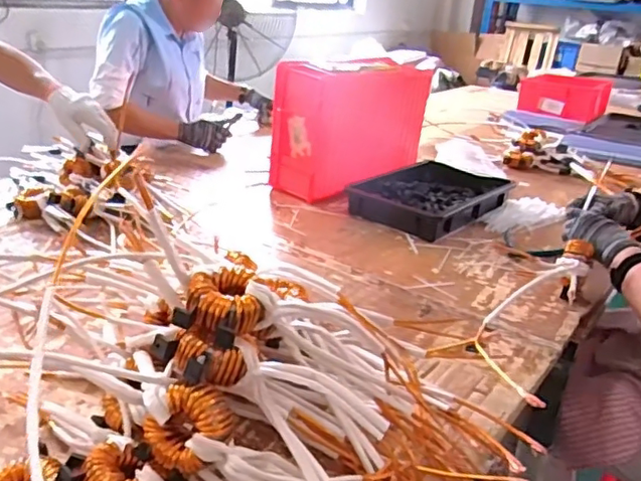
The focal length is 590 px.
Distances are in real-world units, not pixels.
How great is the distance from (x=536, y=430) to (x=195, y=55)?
1306mm

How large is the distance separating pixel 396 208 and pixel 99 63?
34.55 inches

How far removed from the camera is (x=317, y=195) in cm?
131.0

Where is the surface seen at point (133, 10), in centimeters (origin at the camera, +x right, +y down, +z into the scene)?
(-48.0, -59.0, 149.3)

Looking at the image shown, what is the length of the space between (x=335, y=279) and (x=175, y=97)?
917 mm

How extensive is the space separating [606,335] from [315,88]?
0.778m

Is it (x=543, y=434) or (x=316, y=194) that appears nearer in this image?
(x=543, y=434)

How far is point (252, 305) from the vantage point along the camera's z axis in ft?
1.810

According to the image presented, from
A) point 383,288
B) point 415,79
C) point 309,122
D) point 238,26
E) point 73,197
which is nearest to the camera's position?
point 383,288

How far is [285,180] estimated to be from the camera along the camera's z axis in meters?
1.339

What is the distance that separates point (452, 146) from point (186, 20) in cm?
78.0

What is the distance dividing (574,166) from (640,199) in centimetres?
51.5

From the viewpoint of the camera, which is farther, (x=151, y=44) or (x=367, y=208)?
(x=151, y=44)

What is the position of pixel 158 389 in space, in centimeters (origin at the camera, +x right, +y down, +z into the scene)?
(-14.4, 13.3, 51.9)

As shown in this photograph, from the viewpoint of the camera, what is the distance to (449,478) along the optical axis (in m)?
0.590

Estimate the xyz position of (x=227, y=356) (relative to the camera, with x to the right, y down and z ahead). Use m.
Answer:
(-0.085, 0.106, 0.536)

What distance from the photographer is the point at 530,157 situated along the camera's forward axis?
1.664 m

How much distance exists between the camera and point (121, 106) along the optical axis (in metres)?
1.530

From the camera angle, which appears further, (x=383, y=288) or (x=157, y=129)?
(x=157, y=129)

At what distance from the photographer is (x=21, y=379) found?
688mm

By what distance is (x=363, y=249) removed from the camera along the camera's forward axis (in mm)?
1106

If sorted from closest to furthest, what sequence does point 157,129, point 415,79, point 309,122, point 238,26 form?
point 309,122
point 415,79
point 157,129
point 238,26

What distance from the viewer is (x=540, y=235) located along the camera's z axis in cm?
121.3
